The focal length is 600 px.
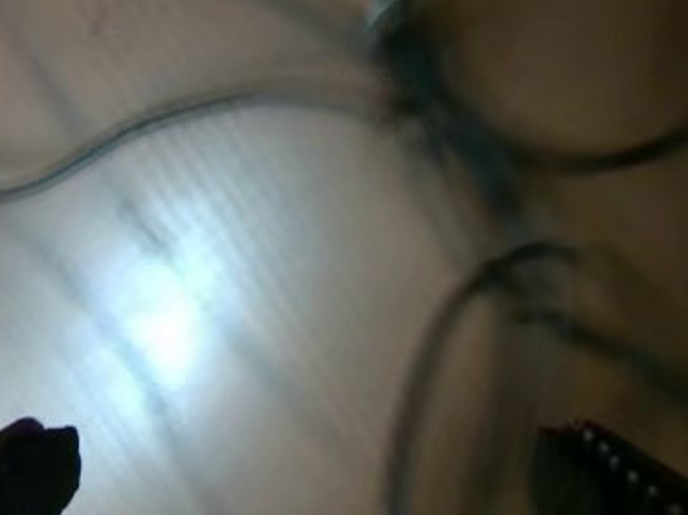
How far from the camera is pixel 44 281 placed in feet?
0.758

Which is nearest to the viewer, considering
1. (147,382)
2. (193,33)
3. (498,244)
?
(193,33)

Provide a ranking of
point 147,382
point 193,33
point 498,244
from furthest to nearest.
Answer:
point 147,382 > point 498,244 > point 193,33

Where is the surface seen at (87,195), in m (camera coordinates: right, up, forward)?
(-0.097, 0.024, 0.219)

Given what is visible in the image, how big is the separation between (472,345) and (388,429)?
5.0cm

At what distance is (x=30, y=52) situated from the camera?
0.204 m

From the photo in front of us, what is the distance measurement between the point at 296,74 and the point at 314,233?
5.7 centimetres

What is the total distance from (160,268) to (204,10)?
0.096 m

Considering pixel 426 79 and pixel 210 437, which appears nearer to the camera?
pixel 426 79

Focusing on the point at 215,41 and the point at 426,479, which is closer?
the point at 215,41

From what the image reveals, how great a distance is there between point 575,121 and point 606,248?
4.7 centimetres

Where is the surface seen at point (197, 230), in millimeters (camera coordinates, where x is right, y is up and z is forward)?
(-56, 10, 222)

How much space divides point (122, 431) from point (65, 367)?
37mm

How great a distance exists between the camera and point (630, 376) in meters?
0.235

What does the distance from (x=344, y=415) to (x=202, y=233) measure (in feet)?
0.306

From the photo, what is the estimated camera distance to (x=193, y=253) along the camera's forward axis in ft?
0.739

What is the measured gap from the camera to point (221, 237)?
0.223 metres

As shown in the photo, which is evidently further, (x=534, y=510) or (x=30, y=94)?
(x=534, y=510)

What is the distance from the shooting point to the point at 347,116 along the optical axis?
0.208 meters

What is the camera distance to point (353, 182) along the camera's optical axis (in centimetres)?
21.5

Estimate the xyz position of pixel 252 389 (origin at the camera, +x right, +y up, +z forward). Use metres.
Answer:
(-0.038, -0.054, 0.243)

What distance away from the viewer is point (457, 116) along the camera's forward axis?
206 millimetres

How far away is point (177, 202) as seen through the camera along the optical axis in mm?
219
